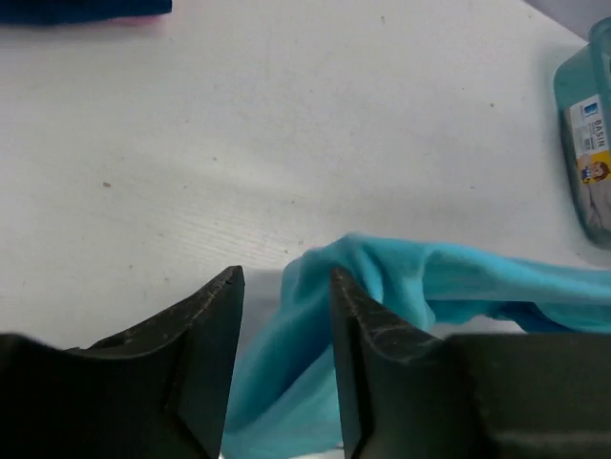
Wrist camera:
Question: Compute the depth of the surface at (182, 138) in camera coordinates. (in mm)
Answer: Approximately 384 mm.

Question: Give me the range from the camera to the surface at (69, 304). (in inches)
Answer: Approximately 12.9 in.

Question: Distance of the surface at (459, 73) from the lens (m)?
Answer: Roughly 0.535 m.

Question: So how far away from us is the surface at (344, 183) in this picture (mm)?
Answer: The camera is 443 mm from the surface at (344, 183).

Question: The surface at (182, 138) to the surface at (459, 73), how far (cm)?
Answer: I'd say 40.4 cm.

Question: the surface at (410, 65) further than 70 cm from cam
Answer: no

